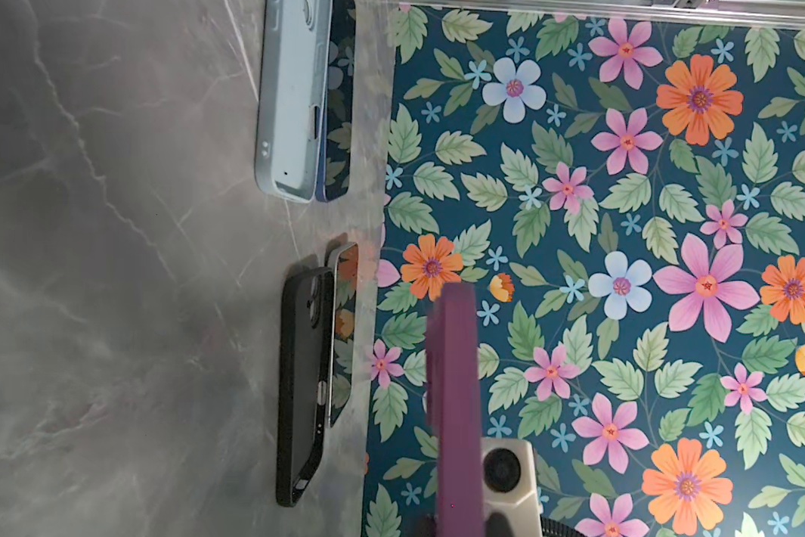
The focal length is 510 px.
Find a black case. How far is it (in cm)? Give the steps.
Pixel: (308, 293)
Edge pixels: (298, 499), (309, 270)
Apparent size = √((309 - 298)² + (499 - 270)²) = 229 px
Physical size ≈ 15.6 cm
Depth = focal length × physical size / apparent size = 510 × 15.6 / 229 = 34.7 cm
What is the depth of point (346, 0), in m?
0.392
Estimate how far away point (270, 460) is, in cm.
32.6
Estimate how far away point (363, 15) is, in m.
0.489
